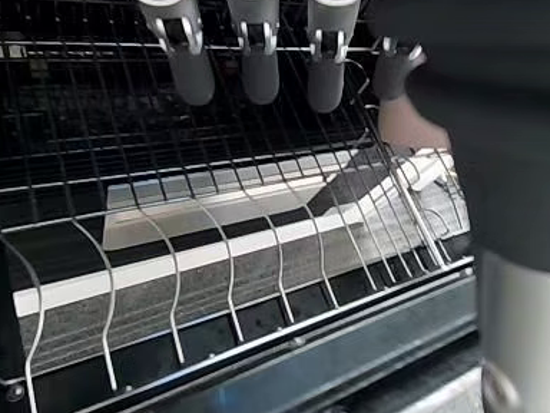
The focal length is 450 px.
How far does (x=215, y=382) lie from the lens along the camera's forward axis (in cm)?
21.8

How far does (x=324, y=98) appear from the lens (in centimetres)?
16.5

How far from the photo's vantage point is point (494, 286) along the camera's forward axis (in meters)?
0.067

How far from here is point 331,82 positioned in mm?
158

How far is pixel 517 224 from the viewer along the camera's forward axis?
2.24 inches

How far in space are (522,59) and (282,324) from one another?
25.3 centimetres

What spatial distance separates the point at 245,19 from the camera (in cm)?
14.2

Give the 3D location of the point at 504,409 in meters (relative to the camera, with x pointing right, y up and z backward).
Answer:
(0.042, -0.037, -0.078)

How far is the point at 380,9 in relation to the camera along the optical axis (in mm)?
65

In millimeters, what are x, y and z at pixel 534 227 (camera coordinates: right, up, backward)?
(34, -3, -55)

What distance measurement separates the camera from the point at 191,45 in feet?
0.468

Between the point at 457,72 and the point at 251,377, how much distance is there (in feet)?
0.631

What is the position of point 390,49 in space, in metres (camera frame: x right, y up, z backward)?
(0.036, 0.050, -0.136)

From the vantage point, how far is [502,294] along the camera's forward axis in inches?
2.60

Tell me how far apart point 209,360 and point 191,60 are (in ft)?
0.500
